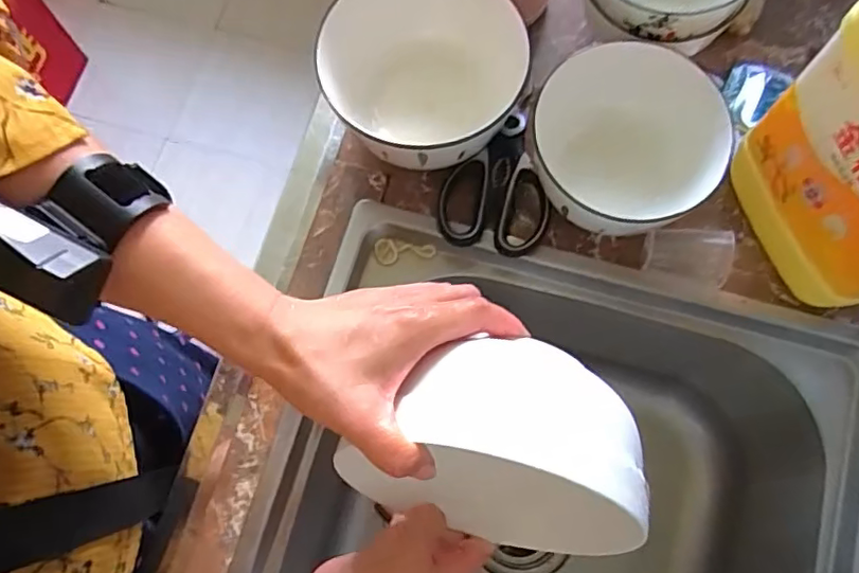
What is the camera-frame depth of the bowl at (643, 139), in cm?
45.4
